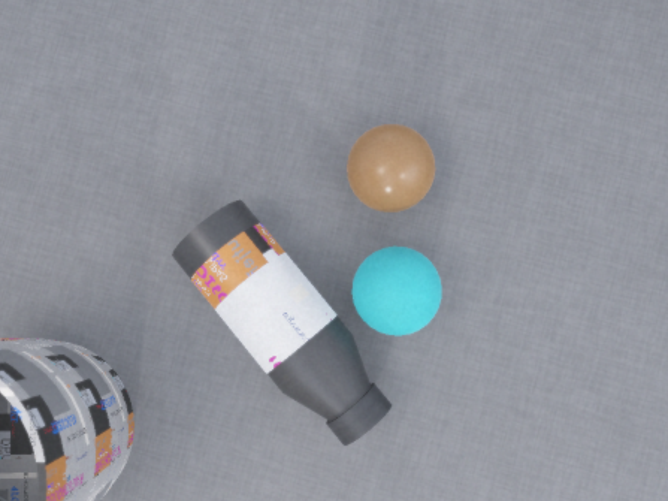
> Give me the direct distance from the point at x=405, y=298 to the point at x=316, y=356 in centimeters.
4.8 centimeters
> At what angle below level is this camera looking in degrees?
86 degrees
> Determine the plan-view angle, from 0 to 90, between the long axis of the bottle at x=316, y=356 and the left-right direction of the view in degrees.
50 degrees
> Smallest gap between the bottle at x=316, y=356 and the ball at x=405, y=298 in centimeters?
0.8 centimeters
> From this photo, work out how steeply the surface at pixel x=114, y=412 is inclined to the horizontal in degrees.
86 degrees
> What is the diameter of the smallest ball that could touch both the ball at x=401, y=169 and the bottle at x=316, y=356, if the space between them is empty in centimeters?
4.4 centimeters
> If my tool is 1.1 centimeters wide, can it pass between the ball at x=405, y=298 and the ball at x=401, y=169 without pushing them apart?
Yep
